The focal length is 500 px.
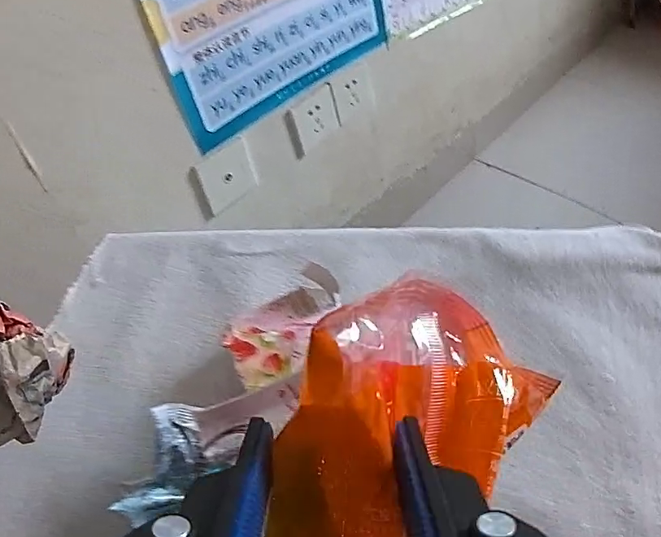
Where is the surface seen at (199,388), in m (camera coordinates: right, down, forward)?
(-0.091, 0.082, 0.332)

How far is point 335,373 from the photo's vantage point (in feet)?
0.374

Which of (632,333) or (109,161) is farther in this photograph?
(109,161)

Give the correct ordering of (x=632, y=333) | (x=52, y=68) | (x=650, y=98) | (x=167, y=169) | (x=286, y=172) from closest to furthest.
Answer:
(x=632, y=333) → (x=52, y=68) → (x=167, y=169) → (x=286, y=172) → (x=650, y=98)

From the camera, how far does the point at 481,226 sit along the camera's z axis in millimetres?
1023

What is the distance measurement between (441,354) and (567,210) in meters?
1.023

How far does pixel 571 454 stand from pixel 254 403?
7.36 inches

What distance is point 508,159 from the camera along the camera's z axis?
1155 mm

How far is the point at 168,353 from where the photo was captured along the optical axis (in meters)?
0.358

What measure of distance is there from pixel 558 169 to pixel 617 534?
105.2 centimetres

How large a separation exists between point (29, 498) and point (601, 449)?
38.7 cm

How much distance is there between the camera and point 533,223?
1004mm

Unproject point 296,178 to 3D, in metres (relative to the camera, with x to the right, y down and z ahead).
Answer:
(-0.055, -0.146, 0.799)

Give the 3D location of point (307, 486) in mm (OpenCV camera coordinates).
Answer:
(-6, 53, 114)

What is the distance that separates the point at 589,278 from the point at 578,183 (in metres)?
0.864

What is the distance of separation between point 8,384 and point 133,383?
15.5cm

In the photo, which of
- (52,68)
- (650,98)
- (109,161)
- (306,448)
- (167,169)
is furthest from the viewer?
(650,98)

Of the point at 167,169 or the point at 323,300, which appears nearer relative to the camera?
the point at 323,300

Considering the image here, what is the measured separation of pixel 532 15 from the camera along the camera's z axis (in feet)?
3.708

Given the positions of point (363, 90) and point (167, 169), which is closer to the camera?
point (167, 169)

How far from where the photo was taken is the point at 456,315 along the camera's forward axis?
0.143 m

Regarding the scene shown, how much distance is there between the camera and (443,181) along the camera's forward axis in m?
1.119

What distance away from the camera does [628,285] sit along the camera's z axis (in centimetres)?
31.7
